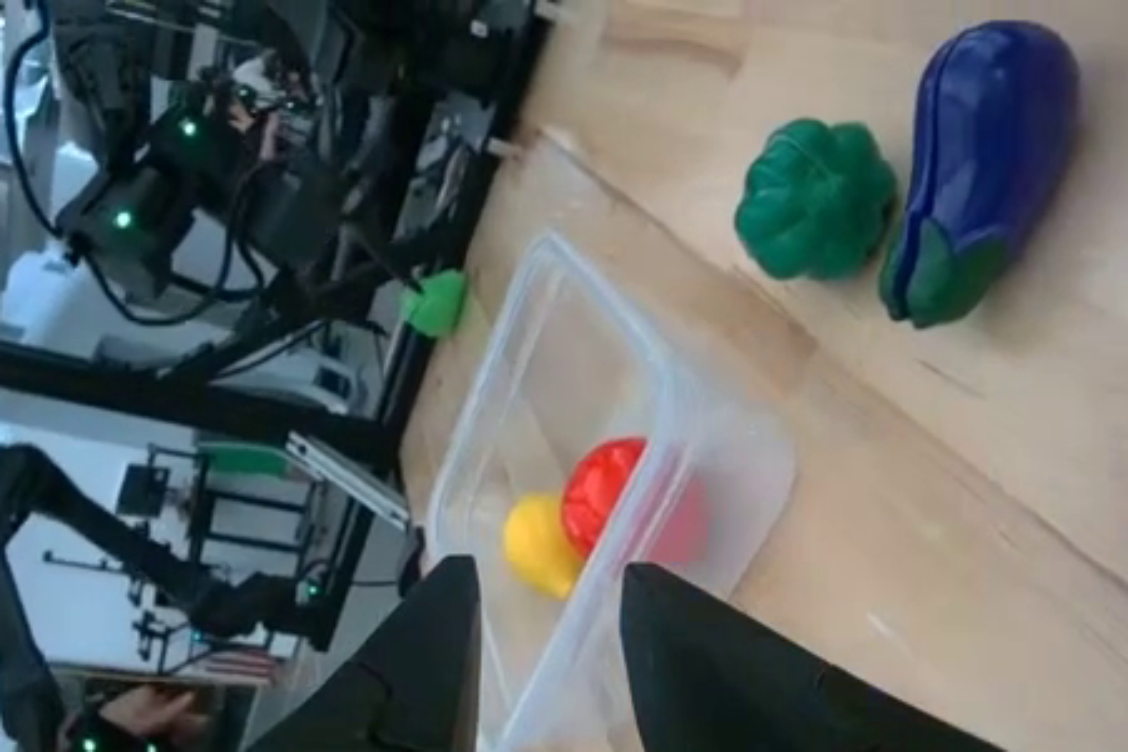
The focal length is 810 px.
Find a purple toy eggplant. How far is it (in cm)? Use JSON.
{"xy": [998, 91], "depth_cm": 19.3}
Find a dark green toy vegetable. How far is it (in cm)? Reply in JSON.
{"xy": [820, 176], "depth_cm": 24.1}
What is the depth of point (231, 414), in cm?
77.2
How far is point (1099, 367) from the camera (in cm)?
18.8
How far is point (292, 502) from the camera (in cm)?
495.0
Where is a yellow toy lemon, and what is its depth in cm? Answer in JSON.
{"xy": [542, 555], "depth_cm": 37.1}
